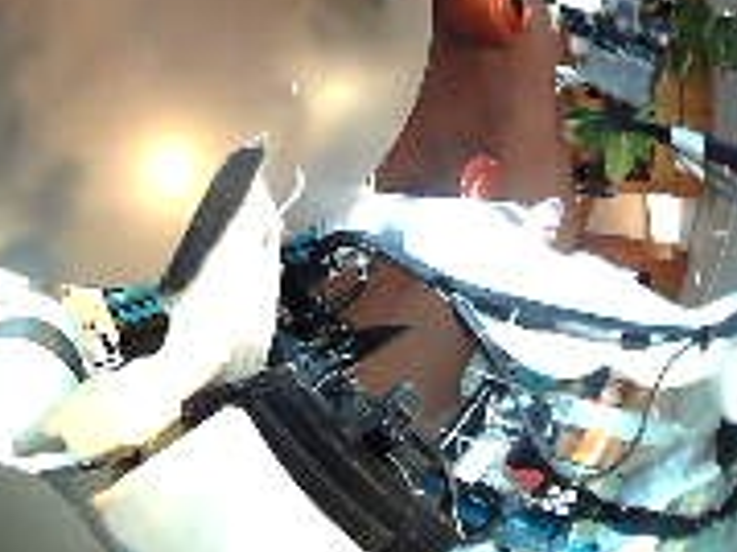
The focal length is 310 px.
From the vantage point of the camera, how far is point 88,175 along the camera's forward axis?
0.207 meters

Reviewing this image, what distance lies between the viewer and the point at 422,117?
1.621 m

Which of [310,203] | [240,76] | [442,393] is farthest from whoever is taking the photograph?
[442,393]

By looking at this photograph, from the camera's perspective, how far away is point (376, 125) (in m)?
0.426

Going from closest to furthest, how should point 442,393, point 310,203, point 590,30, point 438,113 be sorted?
point 590,30 < point 310,203 < point 438,113 < point 442,393

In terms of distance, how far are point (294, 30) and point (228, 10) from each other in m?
0.088

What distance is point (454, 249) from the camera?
34.2 cm

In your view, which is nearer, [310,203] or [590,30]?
[590,30]

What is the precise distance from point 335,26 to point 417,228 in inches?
11.54

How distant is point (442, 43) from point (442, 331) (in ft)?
6.851

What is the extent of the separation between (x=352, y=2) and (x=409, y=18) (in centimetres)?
14.2

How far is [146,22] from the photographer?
0.182 metres

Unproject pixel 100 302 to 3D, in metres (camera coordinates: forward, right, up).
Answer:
(0.293, -0.298, -0.054)

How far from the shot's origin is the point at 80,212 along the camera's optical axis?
0.213 meters

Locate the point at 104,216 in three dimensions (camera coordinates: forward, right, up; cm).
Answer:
(23.1, -24.2, 3.6)

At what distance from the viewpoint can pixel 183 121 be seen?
9.80 inches

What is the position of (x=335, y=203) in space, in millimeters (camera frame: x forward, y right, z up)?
(417, -45, 96)

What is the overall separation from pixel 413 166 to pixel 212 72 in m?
1.560

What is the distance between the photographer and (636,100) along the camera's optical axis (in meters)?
0.165

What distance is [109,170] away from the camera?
0.718ft

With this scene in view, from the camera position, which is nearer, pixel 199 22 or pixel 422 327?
pixel 199 22

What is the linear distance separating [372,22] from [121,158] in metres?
0.391

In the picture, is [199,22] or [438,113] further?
[438,113]
